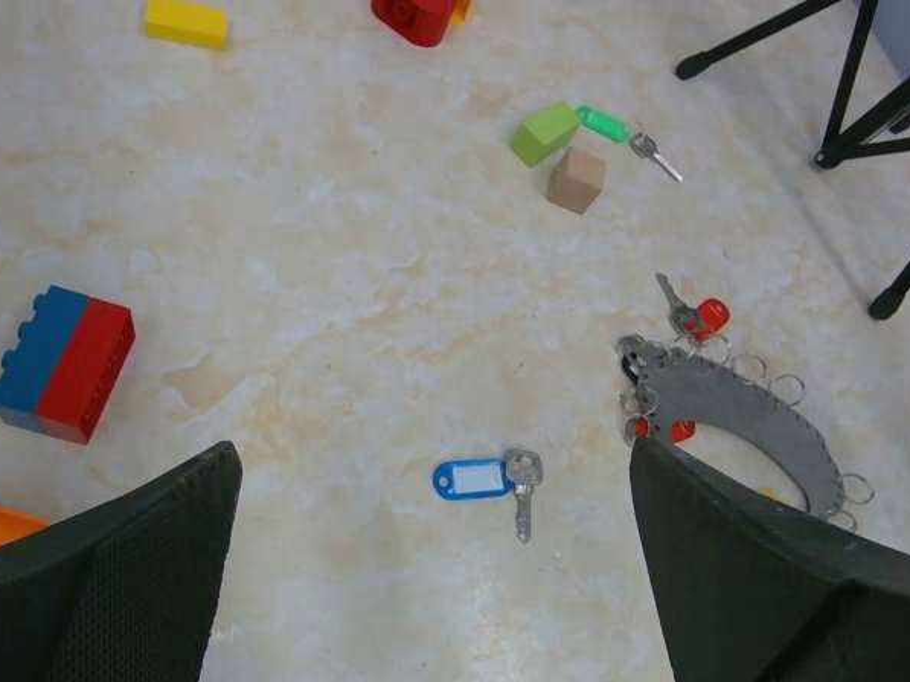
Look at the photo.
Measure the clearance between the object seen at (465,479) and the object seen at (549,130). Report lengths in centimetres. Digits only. 22.9
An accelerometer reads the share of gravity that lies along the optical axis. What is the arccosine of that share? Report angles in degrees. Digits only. 33
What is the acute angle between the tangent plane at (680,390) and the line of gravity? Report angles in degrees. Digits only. 87
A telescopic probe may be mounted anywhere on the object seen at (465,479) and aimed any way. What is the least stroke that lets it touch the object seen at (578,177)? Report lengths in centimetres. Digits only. 20.2
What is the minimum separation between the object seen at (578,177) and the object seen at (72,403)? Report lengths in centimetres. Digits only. 29.4
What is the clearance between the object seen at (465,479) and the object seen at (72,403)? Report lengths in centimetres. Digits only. 17.0
